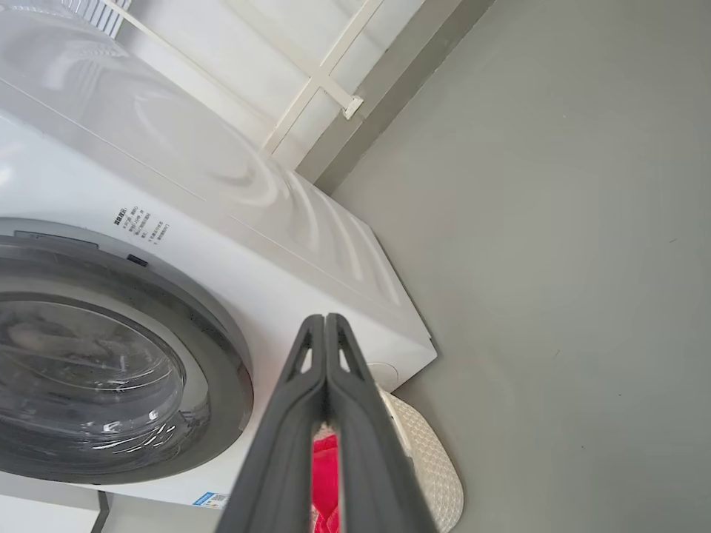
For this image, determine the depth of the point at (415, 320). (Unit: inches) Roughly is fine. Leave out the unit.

25

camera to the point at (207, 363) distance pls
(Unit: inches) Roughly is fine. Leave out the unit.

17

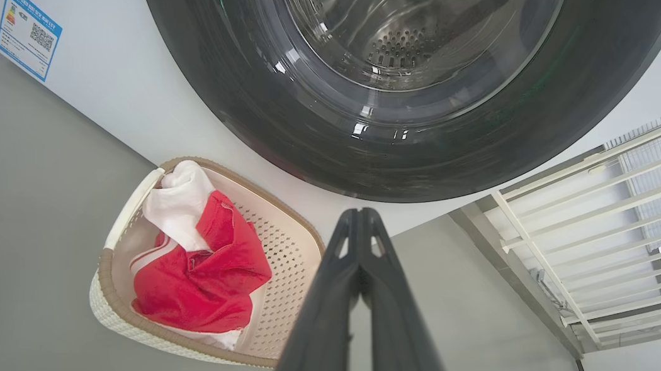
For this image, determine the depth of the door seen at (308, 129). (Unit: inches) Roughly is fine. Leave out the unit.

15

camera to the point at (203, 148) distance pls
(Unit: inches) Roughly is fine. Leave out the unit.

19

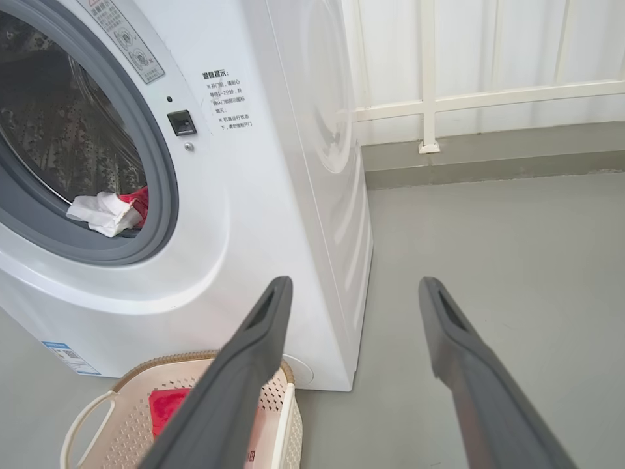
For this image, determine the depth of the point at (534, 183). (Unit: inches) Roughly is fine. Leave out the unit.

40

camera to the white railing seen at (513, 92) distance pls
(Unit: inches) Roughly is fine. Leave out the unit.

43

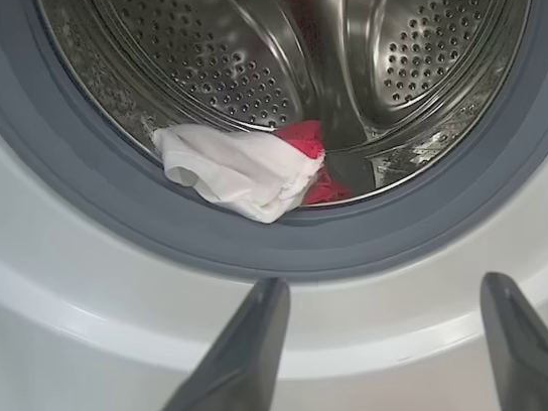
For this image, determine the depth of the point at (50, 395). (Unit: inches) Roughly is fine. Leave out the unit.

16

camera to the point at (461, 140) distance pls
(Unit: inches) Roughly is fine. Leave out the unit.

13

